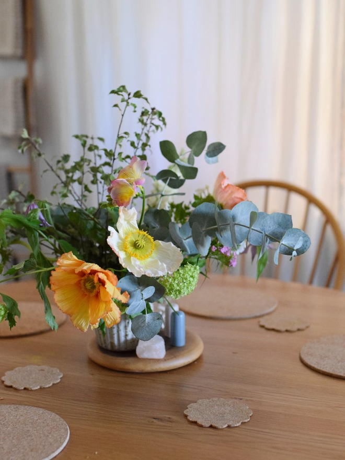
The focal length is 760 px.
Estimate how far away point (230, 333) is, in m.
1.496
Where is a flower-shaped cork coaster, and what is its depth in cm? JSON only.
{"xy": [218, 413], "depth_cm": 116.6}
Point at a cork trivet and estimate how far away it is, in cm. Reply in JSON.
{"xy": [227, 302], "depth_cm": 167.0}
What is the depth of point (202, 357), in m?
1.371
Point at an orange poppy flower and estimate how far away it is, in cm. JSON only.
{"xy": [85, 292], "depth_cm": 113.6}
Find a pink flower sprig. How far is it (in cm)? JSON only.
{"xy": [127, 183], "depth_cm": 114.2}
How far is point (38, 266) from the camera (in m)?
1.219
